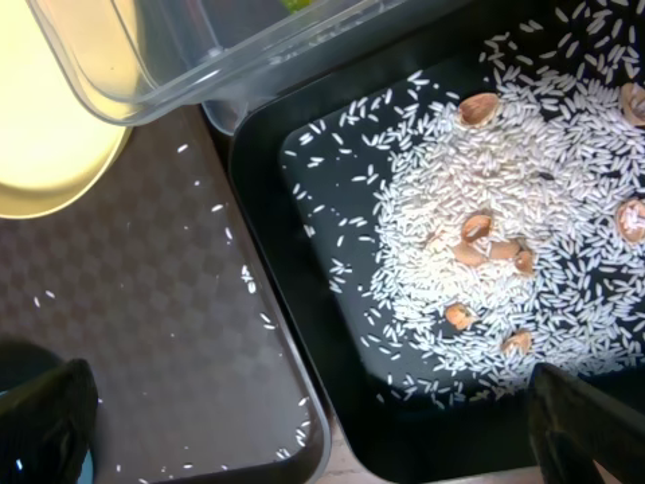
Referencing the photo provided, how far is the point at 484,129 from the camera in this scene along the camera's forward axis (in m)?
0.20

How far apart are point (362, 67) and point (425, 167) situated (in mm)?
54

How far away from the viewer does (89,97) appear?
0.412 ft

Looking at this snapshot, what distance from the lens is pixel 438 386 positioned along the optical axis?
0.761 ft

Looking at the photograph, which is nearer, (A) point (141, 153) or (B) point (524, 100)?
(B) point (524, 100)

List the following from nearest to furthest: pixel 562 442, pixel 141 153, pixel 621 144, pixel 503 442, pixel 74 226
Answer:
pixel 562 442 < pixel 621 144 < pixel 503 442 < pixel 141 153 < pixel 74 226

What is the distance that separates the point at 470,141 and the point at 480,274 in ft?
0.20

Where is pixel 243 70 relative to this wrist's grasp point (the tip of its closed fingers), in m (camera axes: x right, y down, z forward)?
(-0.019, -0.085, 0.032)

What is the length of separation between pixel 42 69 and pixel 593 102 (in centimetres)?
27.9

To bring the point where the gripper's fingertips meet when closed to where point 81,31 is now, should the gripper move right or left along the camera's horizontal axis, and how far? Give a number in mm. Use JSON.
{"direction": "left", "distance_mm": 75}

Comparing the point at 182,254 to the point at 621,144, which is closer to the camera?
the point at 621,144

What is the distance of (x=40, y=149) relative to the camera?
0.25 meters

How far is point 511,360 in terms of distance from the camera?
22.0 cm

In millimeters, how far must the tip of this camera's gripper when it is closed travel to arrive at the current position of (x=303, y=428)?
178

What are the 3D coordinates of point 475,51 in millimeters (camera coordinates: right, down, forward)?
(67, -83, 192)

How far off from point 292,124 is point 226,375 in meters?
0.15

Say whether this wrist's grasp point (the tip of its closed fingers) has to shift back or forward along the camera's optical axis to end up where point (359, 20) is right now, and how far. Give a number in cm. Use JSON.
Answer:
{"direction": "forward", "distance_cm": 3.0}

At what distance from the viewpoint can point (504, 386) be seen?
22.4 centimetres

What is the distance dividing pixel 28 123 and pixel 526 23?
0.27m

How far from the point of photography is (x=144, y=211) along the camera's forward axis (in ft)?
0.80

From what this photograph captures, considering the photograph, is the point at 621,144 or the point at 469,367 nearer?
the point at 621,144

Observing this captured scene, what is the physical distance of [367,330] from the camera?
0.23 meters

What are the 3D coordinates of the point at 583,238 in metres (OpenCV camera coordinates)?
(0.117, -0.002, 0.200)

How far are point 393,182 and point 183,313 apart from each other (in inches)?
5.64

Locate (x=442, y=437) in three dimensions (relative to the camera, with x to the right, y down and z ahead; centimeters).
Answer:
(6.1, 10.0, 22.4)

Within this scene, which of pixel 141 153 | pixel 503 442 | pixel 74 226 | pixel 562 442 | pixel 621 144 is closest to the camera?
pixel 562 442

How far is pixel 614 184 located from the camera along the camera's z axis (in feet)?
0.63
